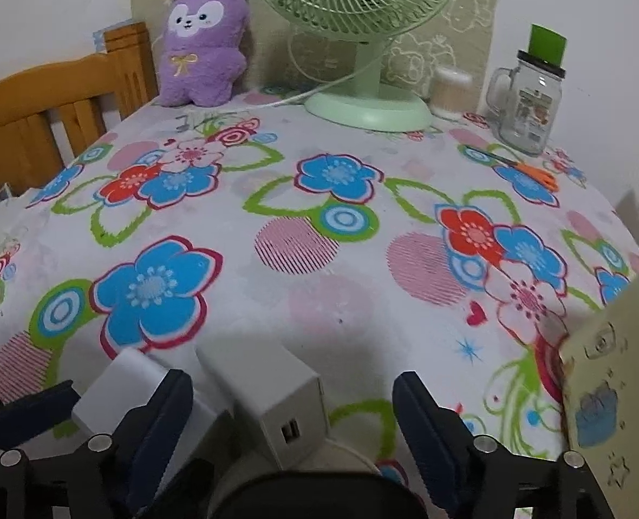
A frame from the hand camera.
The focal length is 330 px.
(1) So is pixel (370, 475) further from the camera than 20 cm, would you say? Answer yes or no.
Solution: no
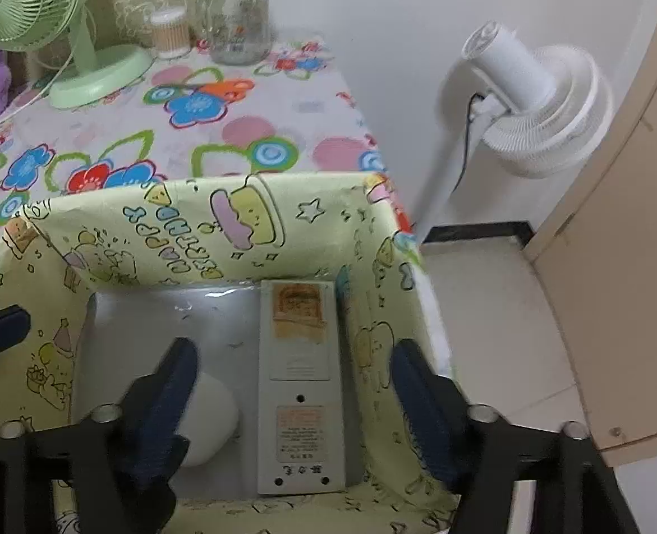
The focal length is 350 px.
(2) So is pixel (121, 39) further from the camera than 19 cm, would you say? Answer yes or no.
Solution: yes
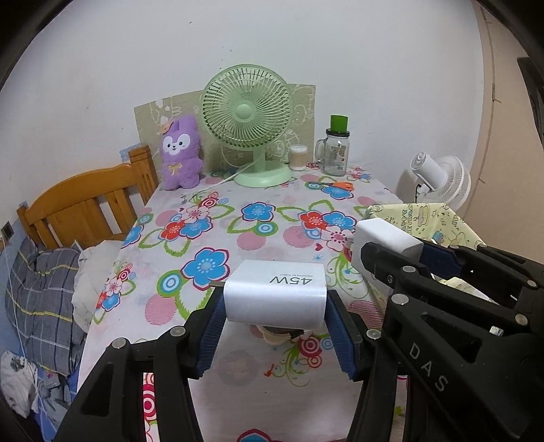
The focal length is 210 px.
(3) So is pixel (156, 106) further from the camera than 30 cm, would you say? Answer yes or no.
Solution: yes
